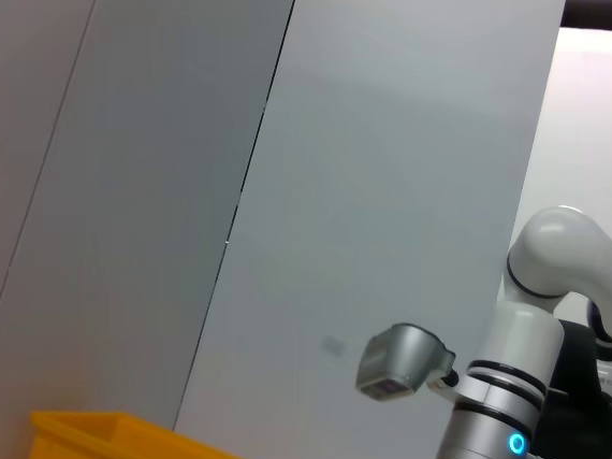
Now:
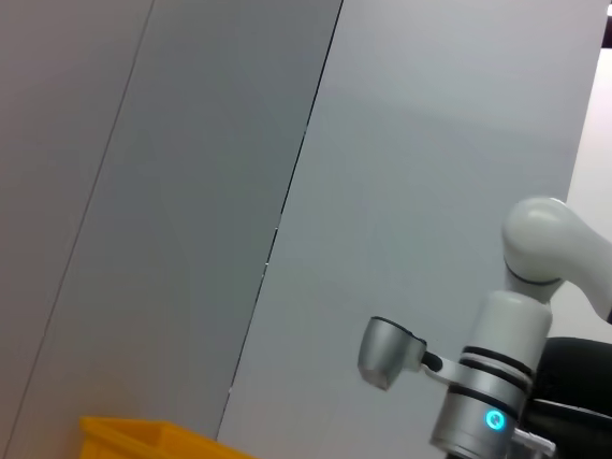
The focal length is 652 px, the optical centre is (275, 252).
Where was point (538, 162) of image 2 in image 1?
[497, 145]
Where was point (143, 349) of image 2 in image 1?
[96, 340]
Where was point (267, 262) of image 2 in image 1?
[226, 247]
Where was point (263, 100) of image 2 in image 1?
[220, 79]
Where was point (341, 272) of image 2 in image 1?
[301, 256]
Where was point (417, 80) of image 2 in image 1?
[377, 60]
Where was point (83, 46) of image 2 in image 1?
[26, 19]
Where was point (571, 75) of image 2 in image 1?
[530, 57]
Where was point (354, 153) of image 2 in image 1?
[314, 134]
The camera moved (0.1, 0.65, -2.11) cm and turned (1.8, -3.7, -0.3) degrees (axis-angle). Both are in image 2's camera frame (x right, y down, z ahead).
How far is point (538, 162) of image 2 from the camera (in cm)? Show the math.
Same point in image 1: (497, 145)
Lens distortion: small
With the camera's turn undone = (497, 145) rotated by (-1.8, 3.7, 0.3) degrees = (544, 165)
Shift in x = 544 − 538 = 6 px, too small to triangulate
Depth ≈ 91.3 cm
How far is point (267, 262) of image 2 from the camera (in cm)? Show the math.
Same point in image 1: (226, 247)
Lens distortion: small
With the camera's turn undone = (226, 247) rotated by (-1.8, 3.7, 0.3) degrees = (268, 267)
Shift in y = 267 − 262 = 5 px, too small to triangulate
Depth ≈ 100.4 cm
